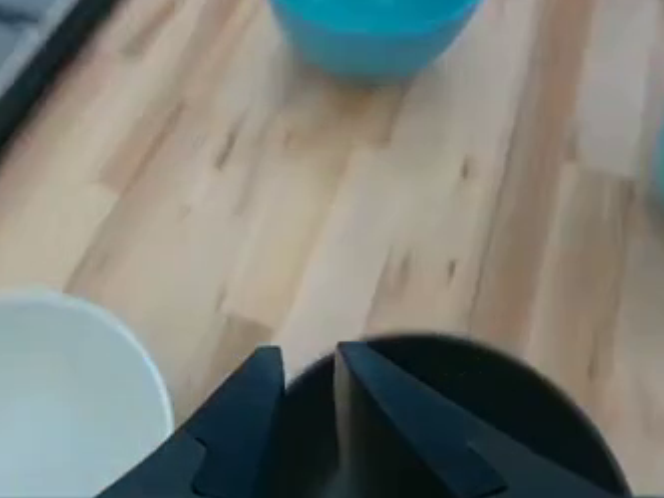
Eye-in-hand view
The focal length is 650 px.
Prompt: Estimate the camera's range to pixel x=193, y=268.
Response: 38.8 cm

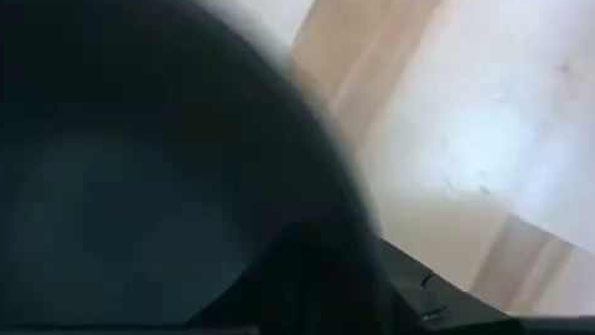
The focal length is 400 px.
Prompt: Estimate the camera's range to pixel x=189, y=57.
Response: 13.5 cm

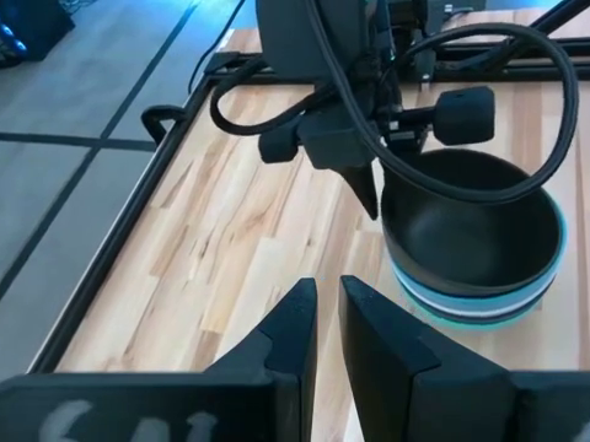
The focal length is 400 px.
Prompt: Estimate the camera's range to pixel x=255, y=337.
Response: 7.0 cm

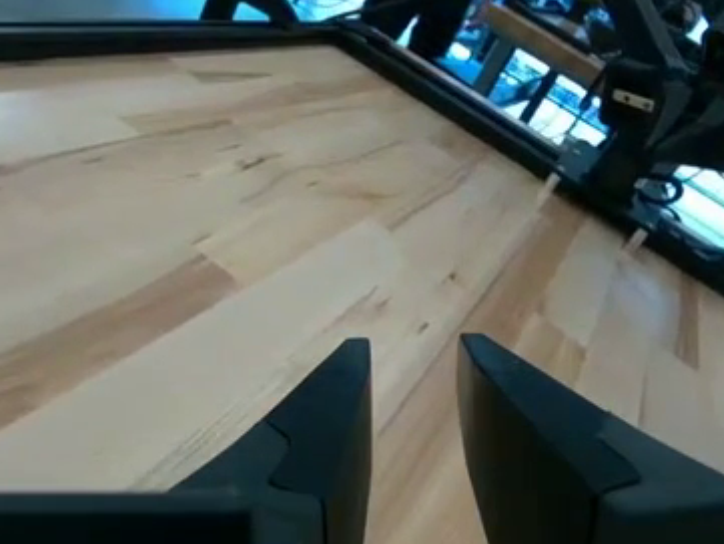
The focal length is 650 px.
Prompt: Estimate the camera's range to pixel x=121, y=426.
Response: 23.9 cm

